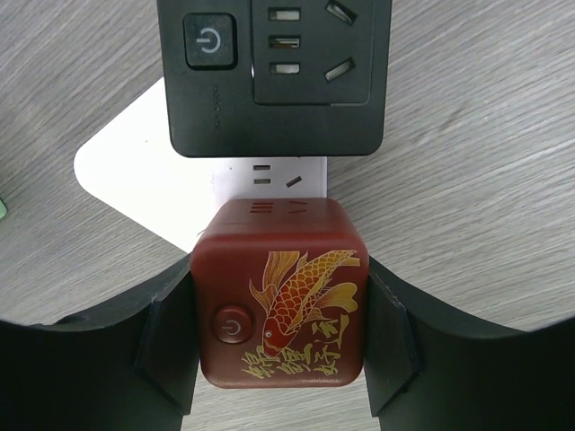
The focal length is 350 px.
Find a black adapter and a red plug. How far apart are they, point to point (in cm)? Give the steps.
Black adapter: pixel (270, 78), depth: about 9.5 cm
Red plug: pixel (280, 264), depth: about 10.6 cm
Offset in the image plane: about 5.2 cm
Depth offset = 10.6 - 9.5 = 1.1 cm
Straight-line distance = sqrt(offset in the image plane^2 + depth offset^2) = sqrt(5.2^2 + 1.1^2) = 5.3 cm
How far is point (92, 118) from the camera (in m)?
0.214
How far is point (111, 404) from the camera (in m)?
0.068
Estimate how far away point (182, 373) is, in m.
0.107
